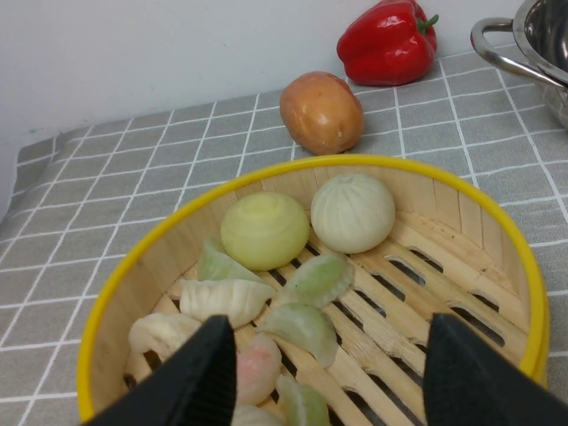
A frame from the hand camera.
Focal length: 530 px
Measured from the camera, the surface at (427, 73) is 0.51 meters away.
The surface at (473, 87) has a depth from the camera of 0.47 meters.
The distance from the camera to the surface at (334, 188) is 0.33 meters.
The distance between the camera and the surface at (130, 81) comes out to 0.57 meters.
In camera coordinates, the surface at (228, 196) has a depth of 0.35 meters.
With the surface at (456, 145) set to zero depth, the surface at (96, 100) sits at 0.18 meters.
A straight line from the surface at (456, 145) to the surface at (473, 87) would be 0.09 meters long.
